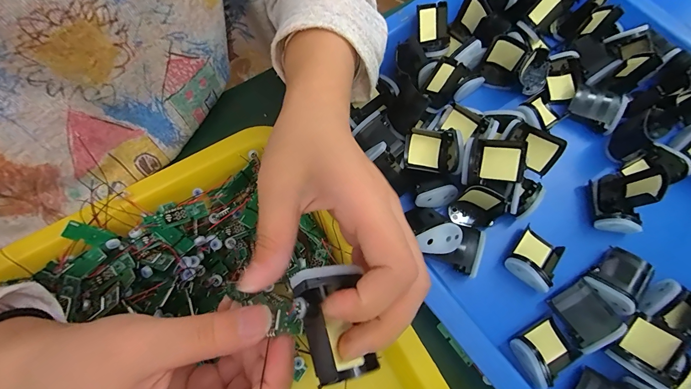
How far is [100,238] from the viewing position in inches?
9.07

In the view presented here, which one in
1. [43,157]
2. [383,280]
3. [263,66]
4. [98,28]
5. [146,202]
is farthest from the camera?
[263,66]

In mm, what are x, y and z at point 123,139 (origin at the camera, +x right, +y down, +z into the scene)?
(-166, -41, 242)

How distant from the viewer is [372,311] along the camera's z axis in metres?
0.121

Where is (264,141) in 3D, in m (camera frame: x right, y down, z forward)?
(-0.064, -0.042, 0.255)

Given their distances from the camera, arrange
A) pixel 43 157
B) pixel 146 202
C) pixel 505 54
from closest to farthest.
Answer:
1. pixel 43 157
2. pixel 146 202
3. pixel 505 54

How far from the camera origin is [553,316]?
24.1 cm

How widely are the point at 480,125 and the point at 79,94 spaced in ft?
0.925

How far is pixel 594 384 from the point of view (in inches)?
8.72

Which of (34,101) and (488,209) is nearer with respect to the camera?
(34,101)

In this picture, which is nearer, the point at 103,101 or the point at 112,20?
the point at 112,20

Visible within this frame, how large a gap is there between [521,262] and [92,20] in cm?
30.8

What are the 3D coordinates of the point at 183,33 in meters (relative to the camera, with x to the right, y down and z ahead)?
(-0.111, -0.109, 0.220)

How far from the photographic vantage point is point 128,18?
0.192 meters

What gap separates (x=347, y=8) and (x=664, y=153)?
0.291 metres

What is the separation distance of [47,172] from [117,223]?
2.03 inches

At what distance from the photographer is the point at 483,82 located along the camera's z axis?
300 mm

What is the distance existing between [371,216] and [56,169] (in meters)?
0.222

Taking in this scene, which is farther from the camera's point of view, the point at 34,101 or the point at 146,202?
the point at 146,202

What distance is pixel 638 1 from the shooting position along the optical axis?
11.64 inches

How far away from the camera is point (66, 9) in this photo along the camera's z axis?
158mm

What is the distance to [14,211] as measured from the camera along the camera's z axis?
0.223 metres

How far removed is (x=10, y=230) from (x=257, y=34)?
250 mm
